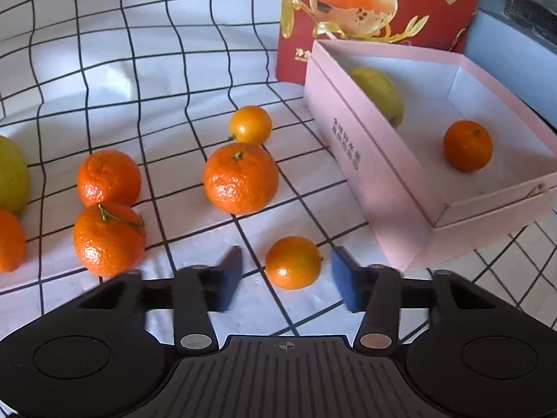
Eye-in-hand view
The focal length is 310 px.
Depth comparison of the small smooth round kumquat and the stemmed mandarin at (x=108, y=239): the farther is the small smooth round kumquat.
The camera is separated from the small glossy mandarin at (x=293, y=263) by fifteen centimetres.
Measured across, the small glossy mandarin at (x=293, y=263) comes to three centimetres.
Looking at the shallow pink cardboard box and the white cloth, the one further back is the white cloth.
